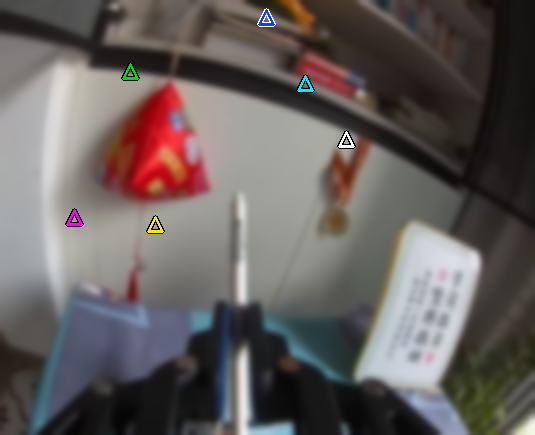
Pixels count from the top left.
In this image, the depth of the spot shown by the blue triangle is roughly 44 cm.
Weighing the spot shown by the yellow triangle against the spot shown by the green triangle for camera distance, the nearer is the spot shown by the green triangle.
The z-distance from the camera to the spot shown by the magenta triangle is 45 cm.
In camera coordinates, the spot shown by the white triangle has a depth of 54 cm.
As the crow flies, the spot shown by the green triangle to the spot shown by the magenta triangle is 31 cm.
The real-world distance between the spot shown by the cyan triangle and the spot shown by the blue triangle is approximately 16 cm.
